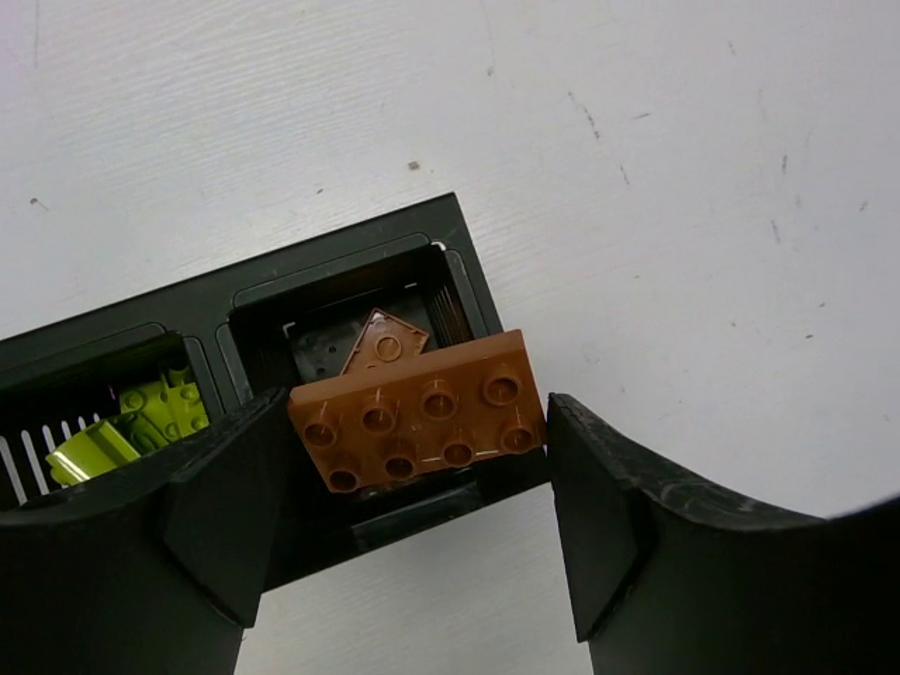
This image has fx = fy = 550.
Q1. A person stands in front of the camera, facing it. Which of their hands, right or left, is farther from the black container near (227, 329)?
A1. left

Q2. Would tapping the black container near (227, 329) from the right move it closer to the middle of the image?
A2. no

